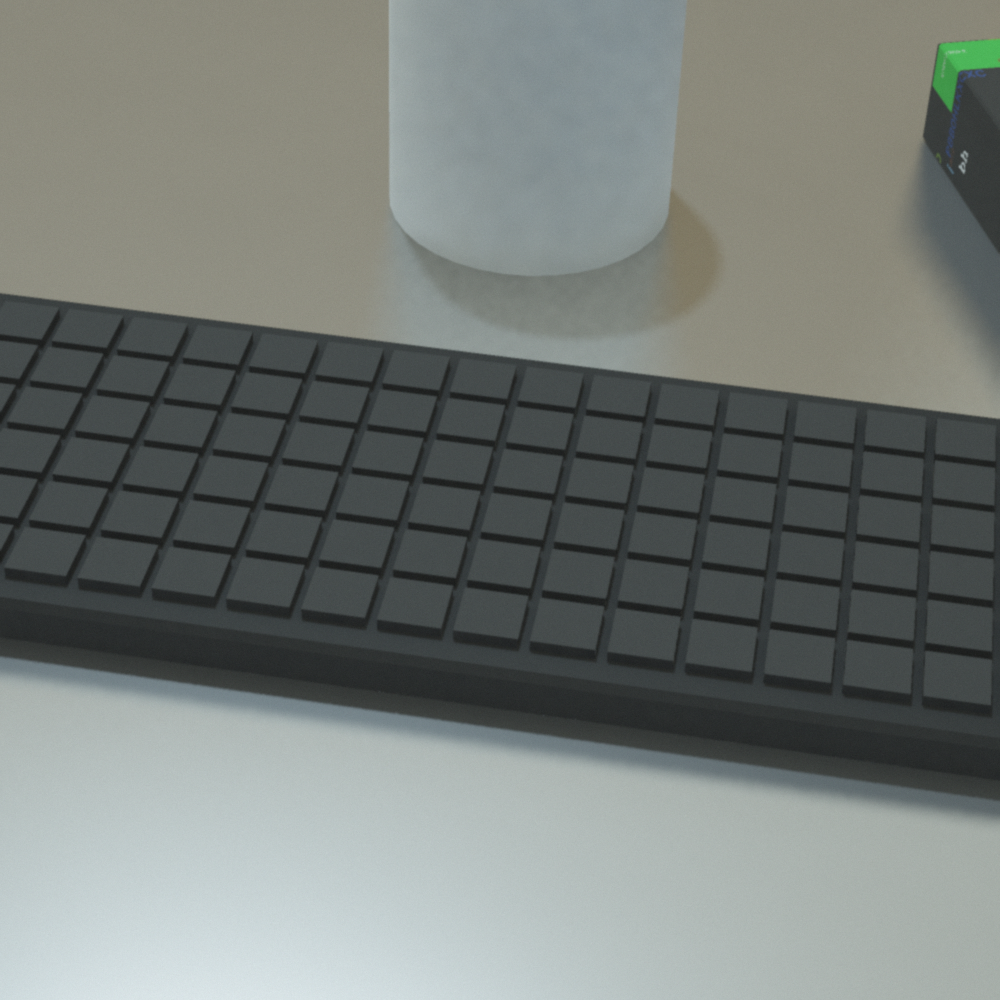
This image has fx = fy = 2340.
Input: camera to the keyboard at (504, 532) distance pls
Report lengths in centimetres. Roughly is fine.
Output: 60 centimetres
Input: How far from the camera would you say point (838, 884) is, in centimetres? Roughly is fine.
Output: 53 centimetres
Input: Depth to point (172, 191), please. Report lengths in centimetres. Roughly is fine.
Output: 75 centimetres
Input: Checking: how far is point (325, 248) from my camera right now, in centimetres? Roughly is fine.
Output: 73 centimetres
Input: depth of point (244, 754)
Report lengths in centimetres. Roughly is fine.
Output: 56 centimetres
